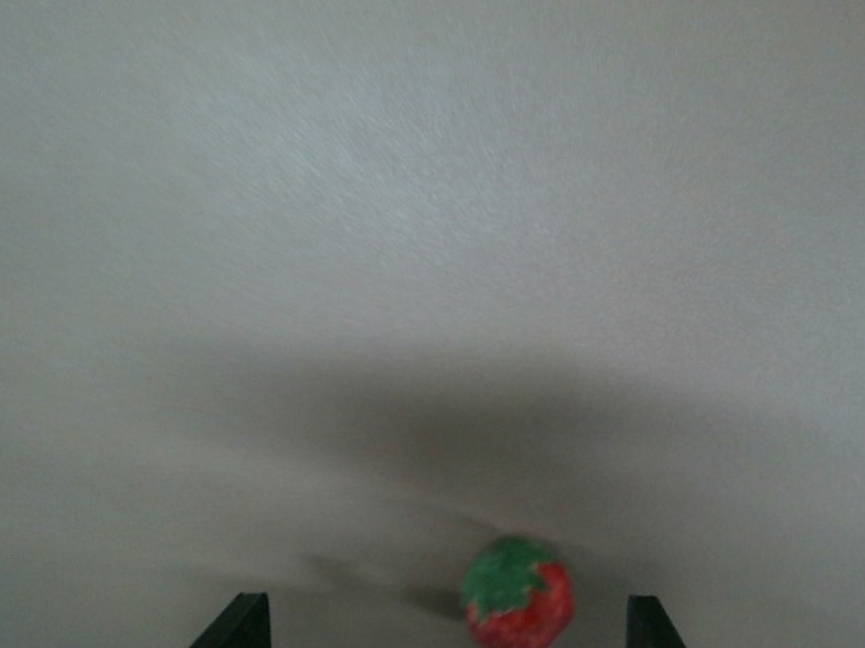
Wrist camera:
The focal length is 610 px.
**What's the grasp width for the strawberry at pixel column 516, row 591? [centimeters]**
3.4

